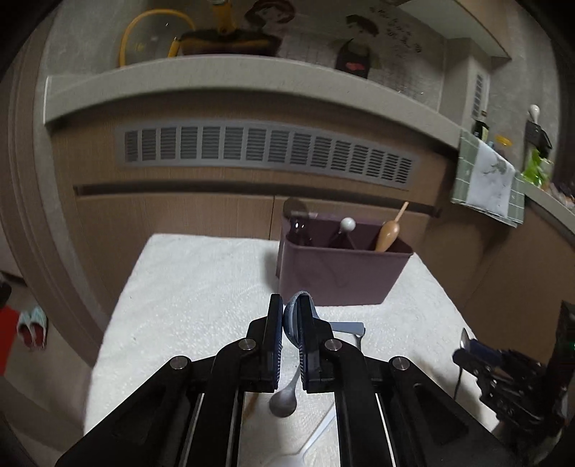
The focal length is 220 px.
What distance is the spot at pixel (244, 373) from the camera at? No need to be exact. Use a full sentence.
The spot at pixel (244, 373) appears at a camera distance of 61 millimeters.
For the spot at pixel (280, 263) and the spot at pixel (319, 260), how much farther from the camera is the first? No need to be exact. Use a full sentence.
The difference in camera distance, the spot at pixel (280, 263) minus the spot at pixel (319, 260), is 68 millimeters.
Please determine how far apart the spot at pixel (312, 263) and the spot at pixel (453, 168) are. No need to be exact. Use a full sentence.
From the spot at pixel (312, 263) to the spot at pixel (453, 168) it is 453 millimeters.
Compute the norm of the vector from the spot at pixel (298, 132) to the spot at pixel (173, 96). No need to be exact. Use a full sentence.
A string stretched from the spot at pixel (298, 132) to the spot at pixel (173, 96) would measure 219 millimeters.
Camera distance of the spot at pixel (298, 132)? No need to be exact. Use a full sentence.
The z-distance from the camera to the spot at pixel (298, 132) is 331 millimeters.
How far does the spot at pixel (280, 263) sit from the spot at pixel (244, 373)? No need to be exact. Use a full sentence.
The 3D distance between the spot at pixel (244, 373) and the spot at pixel (280, 263) comes to 268 millimeters.
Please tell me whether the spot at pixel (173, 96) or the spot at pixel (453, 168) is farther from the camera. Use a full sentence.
Checking the spot at pixel (173, 96) against the spot at pixel (453, 168), the farther from the camera turns out to be the spot at pixel (453, 168).
